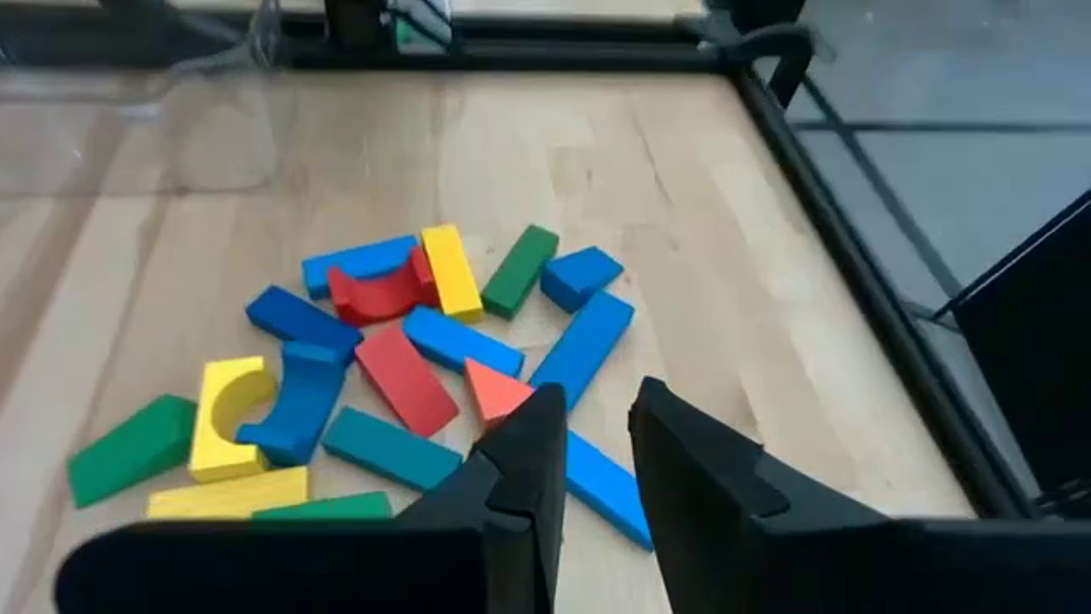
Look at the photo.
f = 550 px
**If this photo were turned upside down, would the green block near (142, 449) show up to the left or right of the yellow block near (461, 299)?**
Right

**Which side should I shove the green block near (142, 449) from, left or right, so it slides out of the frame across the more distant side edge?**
Left

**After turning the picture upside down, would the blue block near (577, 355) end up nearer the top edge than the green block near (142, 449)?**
No

